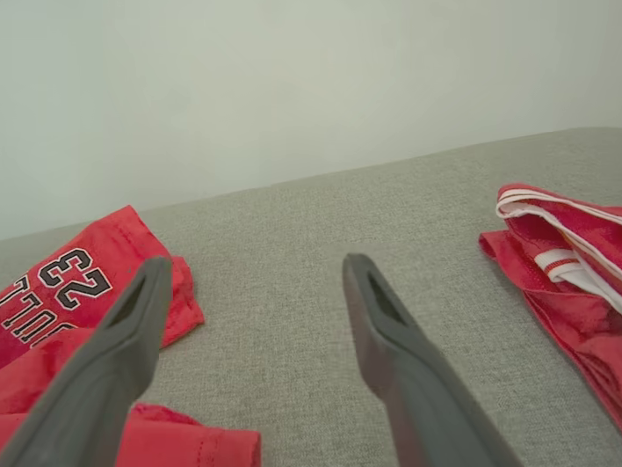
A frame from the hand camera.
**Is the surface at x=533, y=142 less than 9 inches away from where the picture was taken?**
No.

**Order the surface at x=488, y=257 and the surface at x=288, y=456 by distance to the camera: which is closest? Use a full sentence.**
From the camera's viewpoint, the closer of the surface at x=488, y=257 and the surface at x=288, y=456 is the surface at x=288, y=456.

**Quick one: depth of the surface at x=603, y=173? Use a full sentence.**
The camera sees the surface at x=603, y=173 at a depth of 14.0 inches.

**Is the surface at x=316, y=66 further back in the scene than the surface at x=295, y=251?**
Yes.

